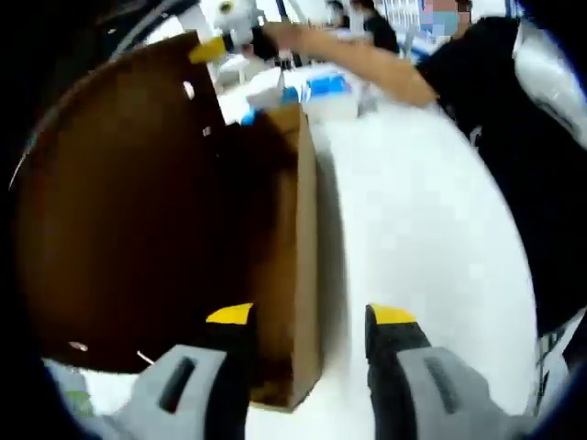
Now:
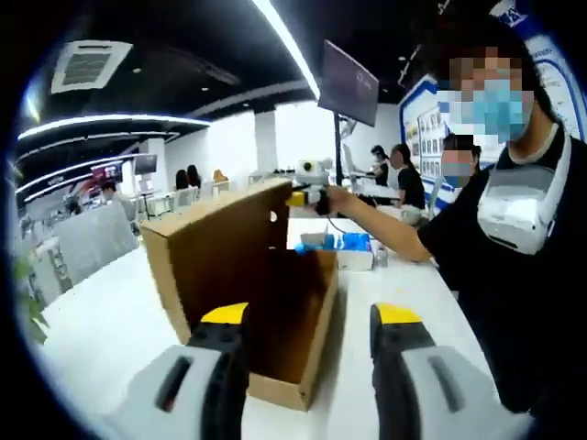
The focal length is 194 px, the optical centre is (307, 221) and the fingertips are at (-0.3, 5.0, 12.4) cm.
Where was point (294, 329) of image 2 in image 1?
[269, 236]
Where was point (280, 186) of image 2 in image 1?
[174, 41]
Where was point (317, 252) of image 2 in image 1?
[272, 116]
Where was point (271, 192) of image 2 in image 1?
[163, 54]
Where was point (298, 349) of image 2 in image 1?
[280, 273]
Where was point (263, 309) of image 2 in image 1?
[218, 225]
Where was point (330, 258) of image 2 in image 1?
[293, 117]
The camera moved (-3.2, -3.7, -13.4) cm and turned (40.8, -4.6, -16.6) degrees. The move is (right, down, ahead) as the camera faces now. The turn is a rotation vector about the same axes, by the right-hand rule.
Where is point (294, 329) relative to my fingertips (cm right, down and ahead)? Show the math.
Same point in image 1: (269, 236)
Lens distortion: too large to triangulate
Depth by eye: about 29.7 cm
Right of the camera: about -2.2 cm
Down from the camera: about 18.7 cm
Offset = (right, down, depth) - fingertips = (-2.2, 18.7, 29.7) - (-0.3, 5.0, 12.4) = (-1.9, 13.7, 17.3) cm
Between the fingers? no
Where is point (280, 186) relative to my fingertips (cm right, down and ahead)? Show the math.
Same point in image 1: (174, 41)
Lens distortion: too large to triangulate
Depth by eye: about 33.1 cm
Right of the camera: about -4.8 cm
Down from the camera: about -6.1 cm
Offset = (right, down, depth) - fingertips = (-4.8, -6.1, 33.1) - (-0.3, 5.0, 12.4) = (-4.5, -11.1, 20.7) cm
Between the fingers? no
